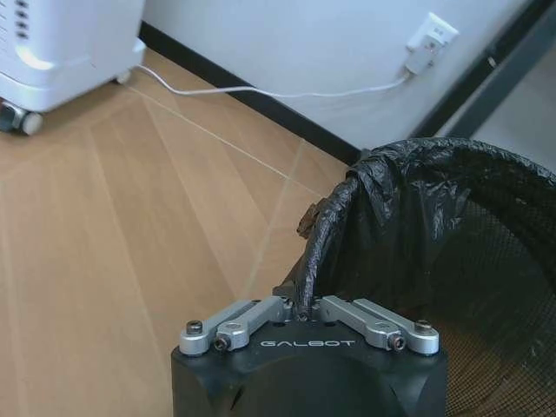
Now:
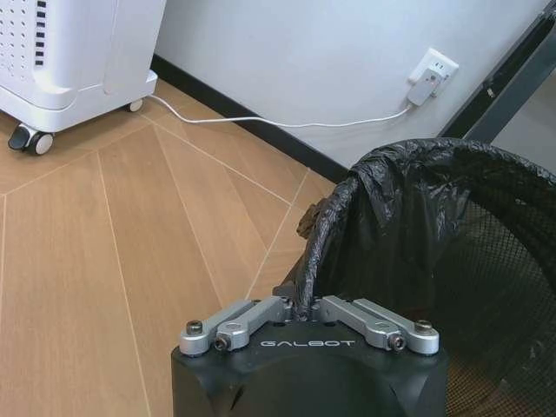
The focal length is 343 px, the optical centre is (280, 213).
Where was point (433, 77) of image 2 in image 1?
[432, 44]
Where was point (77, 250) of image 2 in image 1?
[80, 235]
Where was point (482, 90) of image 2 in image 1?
[483, 59]
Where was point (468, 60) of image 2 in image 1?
[468, 26]
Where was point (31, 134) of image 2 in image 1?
[19, 113]
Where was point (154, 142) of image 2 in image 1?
[146, 116]
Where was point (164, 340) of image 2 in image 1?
[176, 322]
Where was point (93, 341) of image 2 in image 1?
[107, 326]
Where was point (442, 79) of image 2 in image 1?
[441, 46]
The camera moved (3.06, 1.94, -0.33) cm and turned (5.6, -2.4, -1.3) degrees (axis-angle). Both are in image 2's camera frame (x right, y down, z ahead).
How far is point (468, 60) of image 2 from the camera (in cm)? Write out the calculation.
Match in image 1: (468, 26)
Lens distortion: small
Without the rotation = (468, 26) rotated by (-5.6, 2.4, 1.3) degrees = (482, 68)
Parallax in x = 482 - 468 = 14 px
Pixels from centre = 482 - 280 = 202 px
Depth = (focal length * move right - pixels from centre * move ahead) / parallax = (343 * 3.06 - 202 * (-0.33)) / 14 = (1049.58 - (-66.66)) / 14 = 1116.24 / 14 = 79.7 cm
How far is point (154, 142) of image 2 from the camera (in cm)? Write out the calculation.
Match in image 1: (146, 116)
Lens distortion: small
Without the rotation = (146, 116) rotated by (-5.6, 2.4, 1.3) degrees = (167, 150)
Parallax in x = 167 - 154 = 13 px
Pixels from centre = 167 - 280 = -113 px
Depth = (focal length * move right - pixels from centre * move ahead) / parallax = (343 * 3.06 - (-113) * (-0.33)) / 13 = (1049.58 - 37.29) / 13 = 1012.29 / 13 = 77.9 cm
